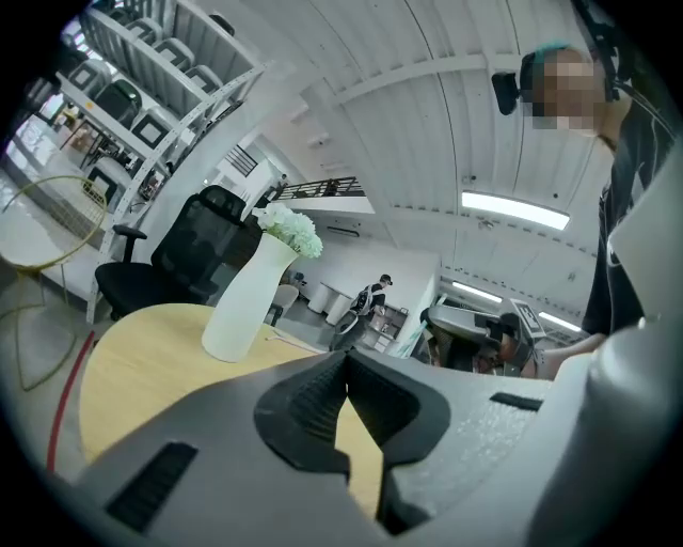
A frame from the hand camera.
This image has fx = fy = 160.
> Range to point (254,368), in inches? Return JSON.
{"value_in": 10.5}
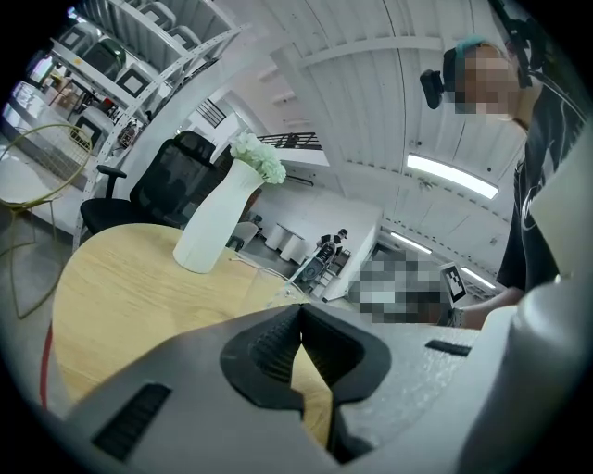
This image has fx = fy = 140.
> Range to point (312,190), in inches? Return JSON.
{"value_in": 168.8}
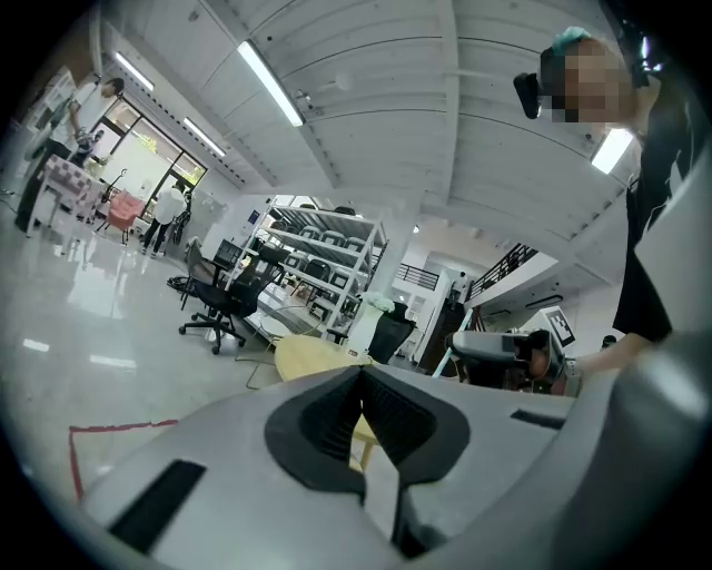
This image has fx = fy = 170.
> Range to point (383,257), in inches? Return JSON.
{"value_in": 85.1}
